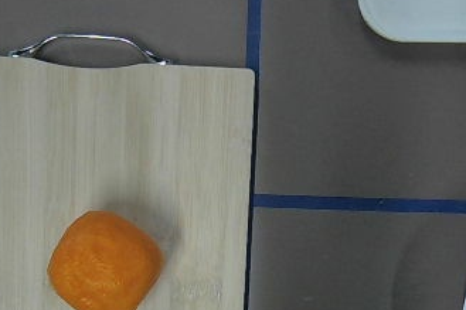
Input: Give me the width of the orange, please.
1: 0.067 metres
2: 0.137 metres
Output: 1
